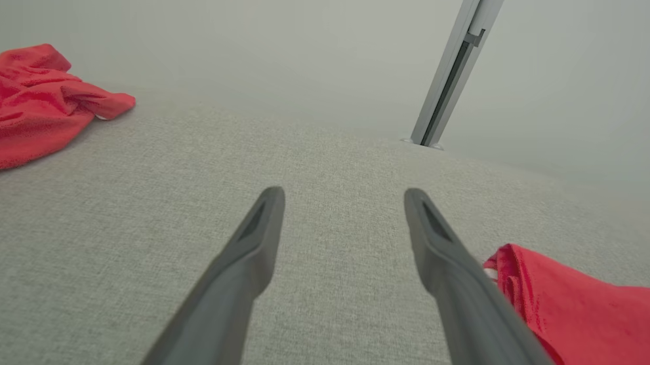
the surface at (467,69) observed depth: 63.9 cm
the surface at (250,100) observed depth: 71.5 cm
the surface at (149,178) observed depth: 26.9 cm
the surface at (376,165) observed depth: 34.4 cm
